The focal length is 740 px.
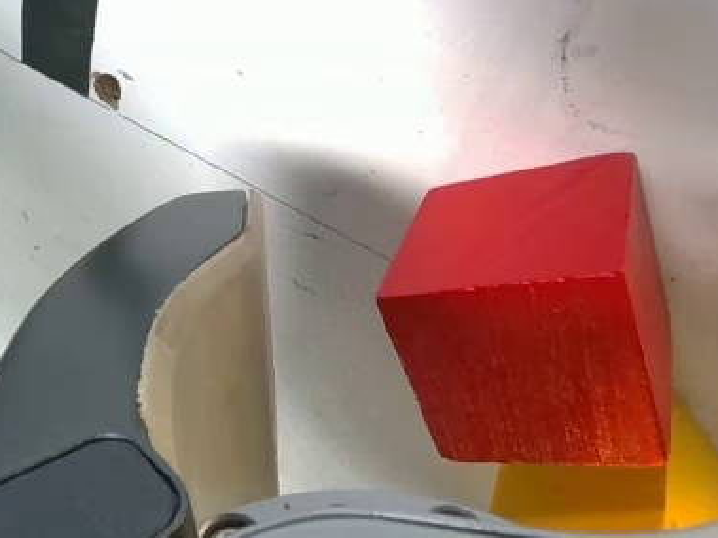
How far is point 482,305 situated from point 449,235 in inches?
0.78

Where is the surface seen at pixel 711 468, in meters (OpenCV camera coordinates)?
(0.073, 0.042, 0.166)

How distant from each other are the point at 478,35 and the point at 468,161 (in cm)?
2.6

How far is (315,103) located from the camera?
6.19 inches

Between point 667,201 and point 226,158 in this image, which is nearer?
point 667,201

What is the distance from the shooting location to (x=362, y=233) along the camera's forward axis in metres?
0.17

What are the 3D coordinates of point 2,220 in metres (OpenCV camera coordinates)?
(-0.108, -0.015, 0.212)

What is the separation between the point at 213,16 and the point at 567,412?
10.3 centimetres

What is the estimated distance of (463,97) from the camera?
5.78 inches

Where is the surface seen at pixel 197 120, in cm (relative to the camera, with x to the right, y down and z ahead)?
(-3.8, -3.5, 16.9)

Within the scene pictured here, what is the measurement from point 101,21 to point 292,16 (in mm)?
48

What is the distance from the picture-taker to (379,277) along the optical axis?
17.9 centimetres

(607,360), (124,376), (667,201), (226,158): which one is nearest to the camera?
(124,376)

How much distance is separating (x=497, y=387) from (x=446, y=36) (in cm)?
6.5

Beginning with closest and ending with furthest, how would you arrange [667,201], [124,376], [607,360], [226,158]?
[124,376] < [607,360] < [667,201] < [226,158]

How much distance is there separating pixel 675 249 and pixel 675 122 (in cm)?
2.7

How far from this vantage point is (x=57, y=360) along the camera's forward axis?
8.1 cm

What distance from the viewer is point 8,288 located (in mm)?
231

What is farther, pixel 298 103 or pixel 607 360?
pixel 298 103

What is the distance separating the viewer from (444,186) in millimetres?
157

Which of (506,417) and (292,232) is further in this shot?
(292,232)

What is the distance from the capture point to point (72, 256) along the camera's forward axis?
211 millimetres

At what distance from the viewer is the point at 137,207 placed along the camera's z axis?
19.1cm
